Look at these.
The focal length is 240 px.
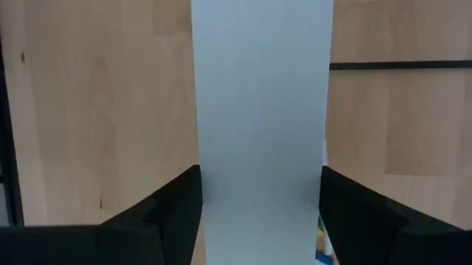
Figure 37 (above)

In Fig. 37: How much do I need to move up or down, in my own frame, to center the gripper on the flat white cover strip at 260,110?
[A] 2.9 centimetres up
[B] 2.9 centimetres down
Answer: A
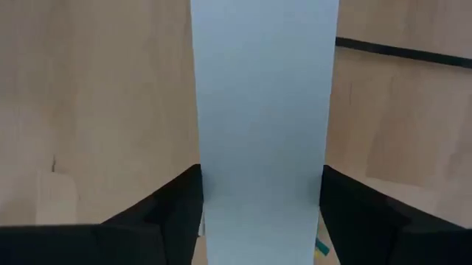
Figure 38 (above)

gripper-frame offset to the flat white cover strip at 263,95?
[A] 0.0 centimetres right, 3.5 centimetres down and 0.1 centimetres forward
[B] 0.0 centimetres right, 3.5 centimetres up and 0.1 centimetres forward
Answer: B
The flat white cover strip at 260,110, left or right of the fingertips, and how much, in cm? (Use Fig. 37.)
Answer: 0.1 centimetres left.
